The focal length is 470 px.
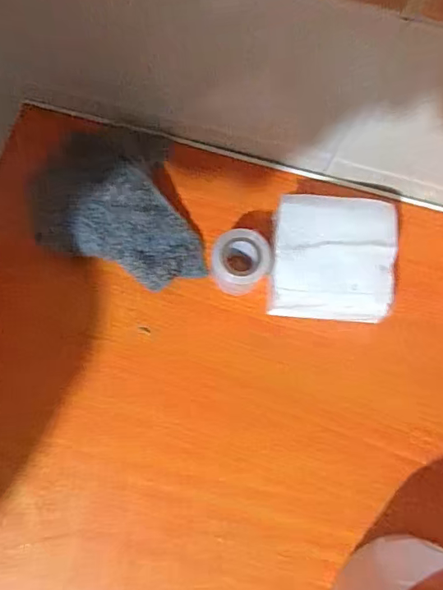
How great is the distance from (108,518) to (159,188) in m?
0.269

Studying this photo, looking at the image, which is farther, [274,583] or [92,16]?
[274,583]

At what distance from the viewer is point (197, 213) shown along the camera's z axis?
0.419 m

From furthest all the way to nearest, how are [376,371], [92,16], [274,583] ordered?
[376,371] > [274,583] > [92,16]

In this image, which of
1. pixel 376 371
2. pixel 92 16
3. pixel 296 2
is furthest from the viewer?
pixel 376 371

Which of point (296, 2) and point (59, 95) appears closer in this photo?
point (296, 2)

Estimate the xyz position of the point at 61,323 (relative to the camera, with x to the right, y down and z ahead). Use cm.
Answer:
(-13.4, 2.4, 38.9)

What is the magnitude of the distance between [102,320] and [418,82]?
0.292m

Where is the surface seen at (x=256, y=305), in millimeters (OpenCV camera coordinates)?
(29, 9, 400)

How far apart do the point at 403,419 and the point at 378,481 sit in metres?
0.054

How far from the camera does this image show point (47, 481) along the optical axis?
364 millimetres

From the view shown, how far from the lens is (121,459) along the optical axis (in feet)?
1.222

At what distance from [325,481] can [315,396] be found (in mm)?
66

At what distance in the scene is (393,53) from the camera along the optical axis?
0.954 feet

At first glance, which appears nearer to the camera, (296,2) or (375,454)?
(296,2)

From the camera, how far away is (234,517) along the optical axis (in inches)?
14.50

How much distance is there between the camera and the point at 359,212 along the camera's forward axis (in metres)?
0.378

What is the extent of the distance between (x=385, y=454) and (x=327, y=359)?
0.086m

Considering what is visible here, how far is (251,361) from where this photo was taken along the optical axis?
1.289 ft

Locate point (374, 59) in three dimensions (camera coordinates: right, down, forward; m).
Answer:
(0.097, -0.150, 0.300)

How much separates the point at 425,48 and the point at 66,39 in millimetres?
252

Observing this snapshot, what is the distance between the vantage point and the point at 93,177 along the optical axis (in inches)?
15.13

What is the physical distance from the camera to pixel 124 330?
1.293 feet
